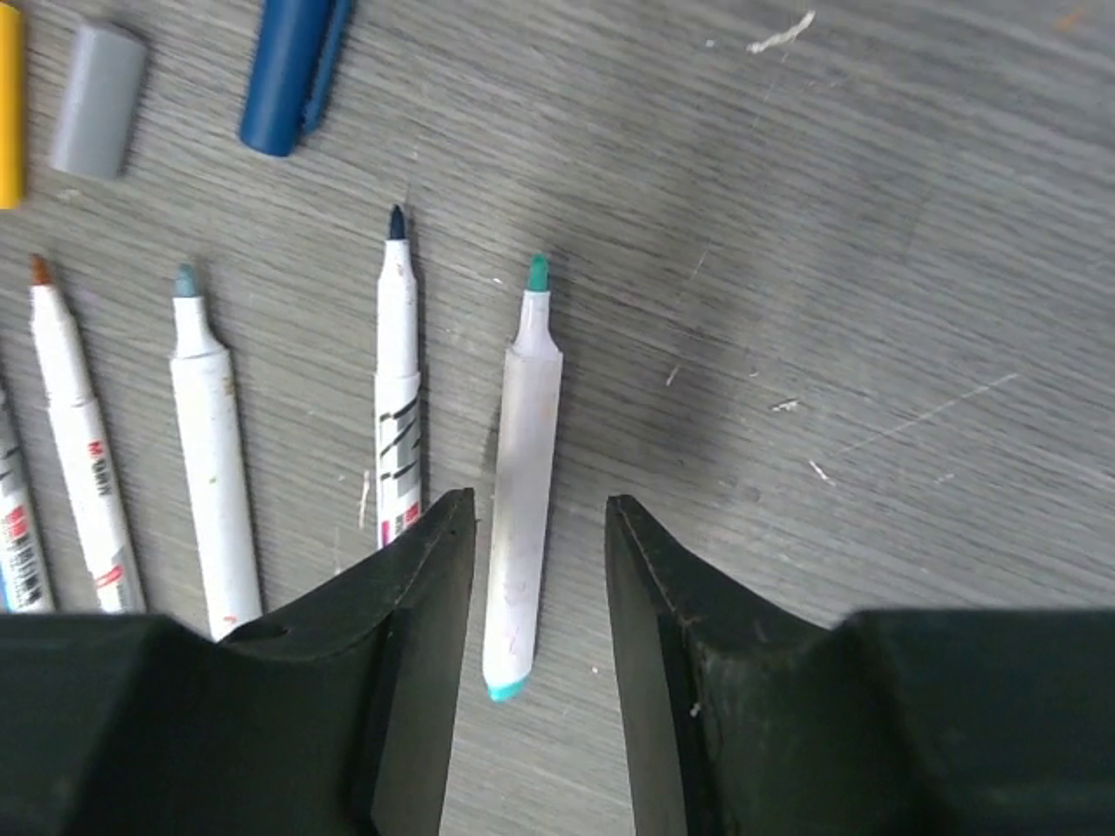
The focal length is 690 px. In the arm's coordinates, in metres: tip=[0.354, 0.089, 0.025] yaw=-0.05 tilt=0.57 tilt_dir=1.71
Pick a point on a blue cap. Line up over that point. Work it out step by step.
Blue cap: pixel (300, 30)
Spot straight below the gripper: (543, 491)
Offset right in the picture ≈ -0.045 m
Offset up in the picture ≈ 0.095 m
Picture right, in the arm's axes = (cos(yaw), sin(yaw)) = (cos(-0.05), sin(-0.05)) = (0.999, -0.050)
Picture up, in the arm's axes = (-sin(yaw), cos(yaw)) = (0.050, 0.999)
Move = offset right × picture right + offset up × picture up = -0.045 × (0.999, -0.050) + 0.095 × (0.050, 0.999) = (-0.040, 0.097) m
New position = tip + move = (0.354, 0.089) + (-0.040, 0.097) = (0.314, 0.186) m
Length of the move = √((-0.040)² + 0.097²) = 0.105 m
Already lined up (within 0.02 m)? 0.105 ≥ 0.02, so no
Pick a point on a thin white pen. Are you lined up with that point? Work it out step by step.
Thin white pen: pixel (202, 378)
Spot straight below the gripper: (543, 491)
Offset right in the picture ≈ -0.079 m
Offset up in the picture ≈ 0.025 m
Picture right, in the arm's axes = (cos(yaw), sin(yaw)) = (cos(-0.05), sin(-0.05)) = (0.999, -0.050)
Picture up, in the arm's axes = (-sin(yaw), cos(yaw)) = (0.050, 0.999)
Move = offset right × picture right + offset up × picture up = -0.079 × (0.999, -0.050) + 0.025 × (0.050, 0.999) = (-0.078, 0.029) m
New position = tip + move = (0.354, 0.089) + (-0.078, 0.029) = (0.276, 0.118) m
Length of the move = √((-0.078)² + 0.029²) = 0.083 m
Lined up (within 0.02 m)? 0.083 ≥ 0.02, so no
